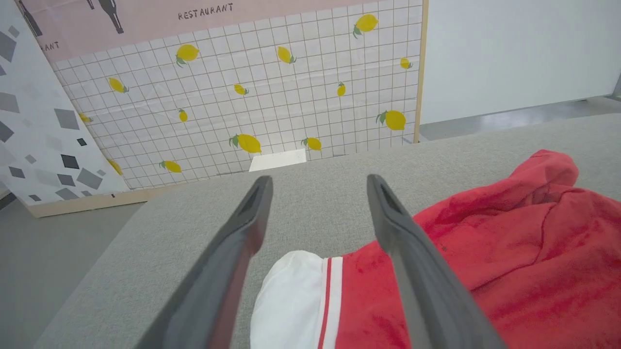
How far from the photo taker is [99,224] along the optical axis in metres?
1.016

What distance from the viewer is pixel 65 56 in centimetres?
75.4

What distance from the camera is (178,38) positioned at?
75.4cm

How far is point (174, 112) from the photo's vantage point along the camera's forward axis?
2.889 ft

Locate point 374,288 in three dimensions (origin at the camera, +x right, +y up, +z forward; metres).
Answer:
(0.058, -0.113, 0.213)

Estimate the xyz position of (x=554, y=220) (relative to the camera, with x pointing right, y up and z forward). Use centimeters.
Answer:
(21.4, -4.9, 19.9)

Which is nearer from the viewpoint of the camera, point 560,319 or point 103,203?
point 560,319

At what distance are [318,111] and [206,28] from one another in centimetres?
45.8

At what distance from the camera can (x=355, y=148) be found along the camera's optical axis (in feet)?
3.278

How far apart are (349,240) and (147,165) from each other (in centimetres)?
103.8

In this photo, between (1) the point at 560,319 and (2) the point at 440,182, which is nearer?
(1) the point at 560,319

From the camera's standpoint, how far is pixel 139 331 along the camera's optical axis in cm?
22.3

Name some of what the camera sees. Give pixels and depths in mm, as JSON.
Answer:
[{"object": "upright panel", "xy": [290, 97], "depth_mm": 879}]

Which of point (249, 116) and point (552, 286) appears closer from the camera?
point (552, 286)

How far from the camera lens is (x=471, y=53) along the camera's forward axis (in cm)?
101.8

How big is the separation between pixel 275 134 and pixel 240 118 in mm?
146

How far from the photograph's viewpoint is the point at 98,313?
0.817 ft

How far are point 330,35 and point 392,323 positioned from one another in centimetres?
81.6
